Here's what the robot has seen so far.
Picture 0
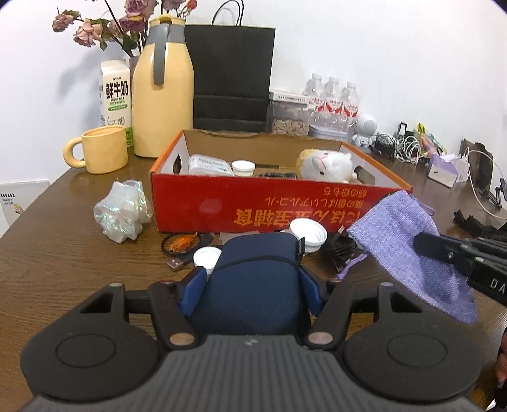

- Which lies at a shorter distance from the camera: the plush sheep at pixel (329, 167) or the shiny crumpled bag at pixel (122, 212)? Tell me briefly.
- Closer: the shiny crumpled bag
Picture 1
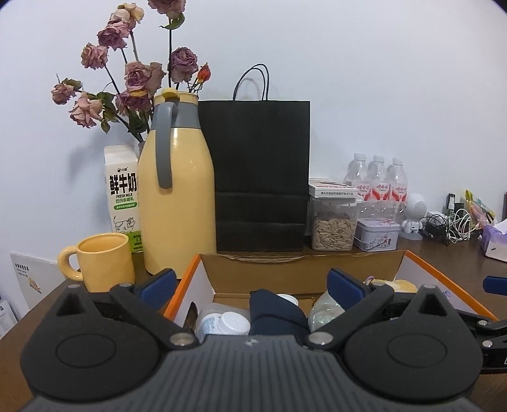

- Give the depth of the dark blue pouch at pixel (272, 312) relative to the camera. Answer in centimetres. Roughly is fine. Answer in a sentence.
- Its depth is about 20 centimeters.
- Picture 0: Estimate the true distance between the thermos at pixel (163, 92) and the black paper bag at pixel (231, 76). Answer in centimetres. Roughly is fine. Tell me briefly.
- Around 21 centimeters.
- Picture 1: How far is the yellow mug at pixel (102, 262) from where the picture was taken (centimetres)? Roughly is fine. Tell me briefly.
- Close to 29 centimeters.
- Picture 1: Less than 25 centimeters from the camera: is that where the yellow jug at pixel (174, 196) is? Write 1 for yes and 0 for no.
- 0
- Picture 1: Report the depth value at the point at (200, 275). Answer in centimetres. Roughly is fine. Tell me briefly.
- About 30 centimeters.
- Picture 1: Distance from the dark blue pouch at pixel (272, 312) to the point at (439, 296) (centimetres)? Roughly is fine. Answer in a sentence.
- I get 16 centimeters.
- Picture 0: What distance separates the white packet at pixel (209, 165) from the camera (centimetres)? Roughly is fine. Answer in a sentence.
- It's about 30 centimeters away.
